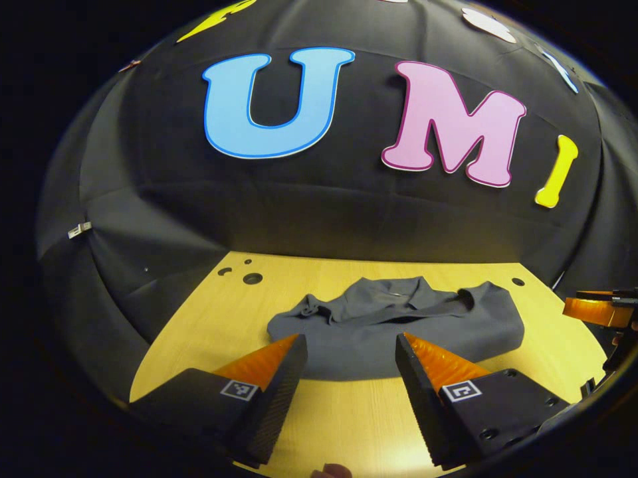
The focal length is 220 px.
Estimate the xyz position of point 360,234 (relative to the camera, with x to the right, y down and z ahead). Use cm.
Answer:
(10.9, -1.3, 55.0)

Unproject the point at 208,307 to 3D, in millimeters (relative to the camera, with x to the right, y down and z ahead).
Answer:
(-267, 176, 431)

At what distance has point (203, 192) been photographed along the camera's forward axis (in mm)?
501

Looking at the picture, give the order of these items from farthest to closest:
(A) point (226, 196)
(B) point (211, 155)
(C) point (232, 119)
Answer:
(A) point (226, 196)
(B) point (211, 155)
(C) point (232, 119)

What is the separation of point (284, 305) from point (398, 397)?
0.315 meters

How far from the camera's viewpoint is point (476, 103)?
277 millimetres

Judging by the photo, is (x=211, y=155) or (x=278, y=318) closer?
(x=278, y=318)

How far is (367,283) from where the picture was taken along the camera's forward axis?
49.9cm

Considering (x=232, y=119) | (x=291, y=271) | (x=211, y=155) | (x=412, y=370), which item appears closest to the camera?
(x=412, y=370)

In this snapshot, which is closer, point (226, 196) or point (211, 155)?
point (211, 155)

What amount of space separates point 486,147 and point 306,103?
41.4 cm

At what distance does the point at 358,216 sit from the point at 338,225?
5.8 cm

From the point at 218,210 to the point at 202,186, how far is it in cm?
9.0

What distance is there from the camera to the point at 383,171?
0.426 metres

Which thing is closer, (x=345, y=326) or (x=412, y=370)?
(x=412, y=370)

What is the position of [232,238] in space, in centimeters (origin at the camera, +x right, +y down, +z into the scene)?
(-26.3, -0.2, 61.1)

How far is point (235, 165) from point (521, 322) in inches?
30.13

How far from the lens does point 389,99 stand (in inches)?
12.89

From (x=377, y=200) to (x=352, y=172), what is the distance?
9.8cm

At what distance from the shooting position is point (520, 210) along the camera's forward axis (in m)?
0.409

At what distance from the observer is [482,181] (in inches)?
15.28

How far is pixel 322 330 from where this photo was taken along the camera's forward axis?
14.28 inches

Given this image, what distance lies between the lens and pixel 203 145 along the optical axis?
1.358 feet
